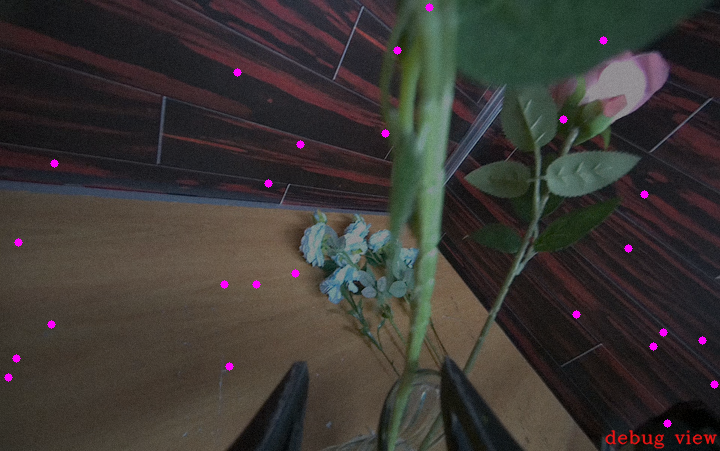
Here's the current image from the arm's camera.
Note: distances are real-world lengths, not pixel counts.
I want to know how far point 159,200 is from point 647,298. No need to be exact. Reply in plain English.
958 mm or so.
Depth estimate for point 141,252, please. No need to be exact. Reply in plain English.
Approximately 340 mm.
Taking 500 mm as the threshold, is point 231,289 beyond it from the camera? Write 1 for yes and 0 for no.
0
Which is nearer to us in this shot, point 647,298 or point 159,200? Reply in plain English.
Point 159,200, it seems.
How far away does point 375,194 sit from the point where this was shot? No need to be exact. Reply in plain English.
Point 375,194 sits about 747 mm away.
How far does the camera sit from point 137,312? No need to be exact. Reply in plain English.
It's 292 mm away.
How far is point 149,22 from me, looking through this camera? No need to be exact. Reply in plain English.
About 287 mm.
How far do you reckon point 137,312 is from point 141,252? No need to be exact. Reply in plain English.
It comes to 86 mm.
